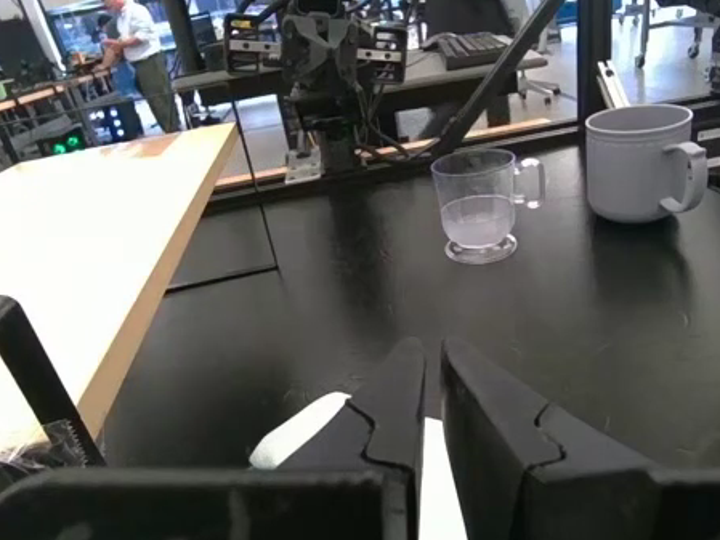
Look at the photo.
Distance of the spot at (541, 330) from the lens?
Depth: 357 millimetres.

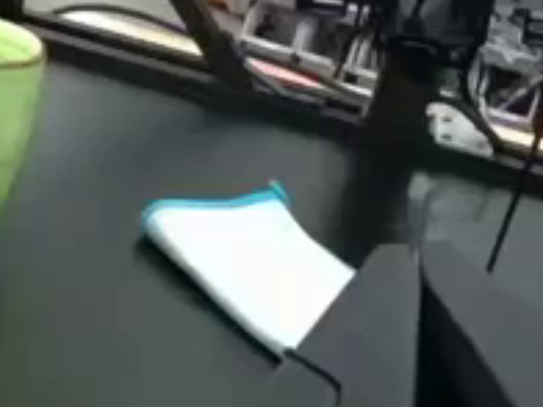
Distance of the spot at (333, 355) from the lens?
Depth: 75 millimetres.

